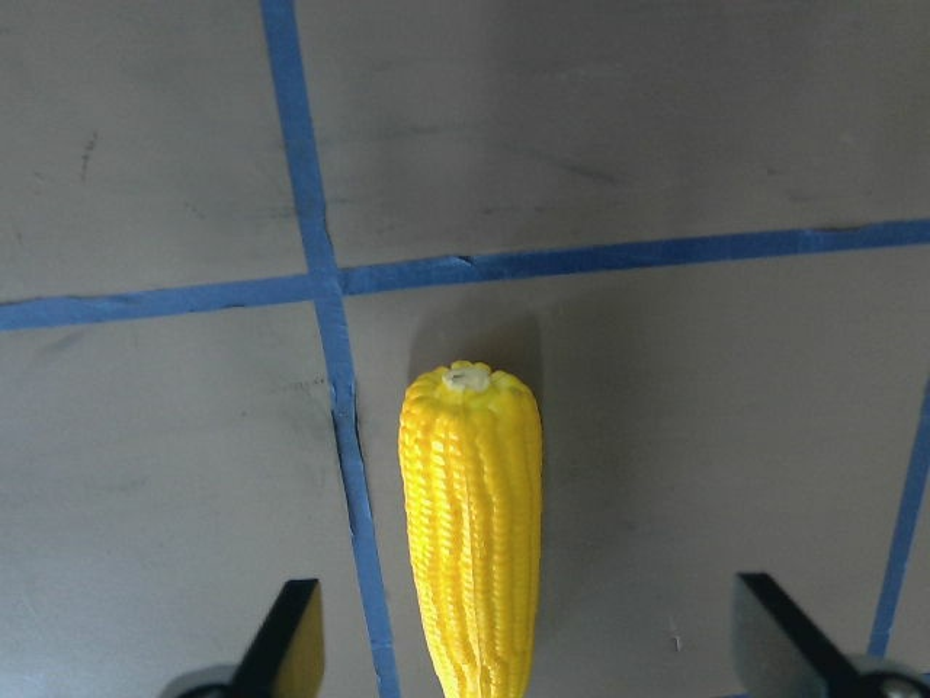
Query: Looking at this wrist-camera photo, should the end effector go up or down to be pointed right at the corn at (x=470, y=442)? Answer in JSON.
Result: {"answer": "up"}
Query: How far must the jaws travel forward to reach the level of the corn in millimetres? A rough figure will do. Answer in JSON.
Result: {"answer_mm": 60}
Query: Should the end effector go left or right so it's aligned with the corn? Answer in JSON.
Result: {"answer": "left"}
